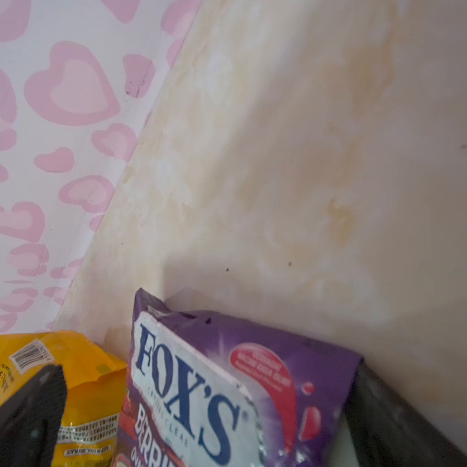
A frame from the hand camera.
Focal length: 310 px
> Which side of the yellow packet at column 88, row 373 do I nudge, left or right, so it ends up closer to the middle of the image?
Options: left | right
left
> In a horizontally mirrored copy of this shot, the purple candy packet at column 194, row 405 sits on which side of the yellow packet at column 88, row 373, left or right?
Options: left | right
left
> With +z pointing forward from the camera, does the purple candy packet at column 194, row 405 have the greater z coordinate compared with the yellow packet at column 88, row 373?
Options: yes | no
no
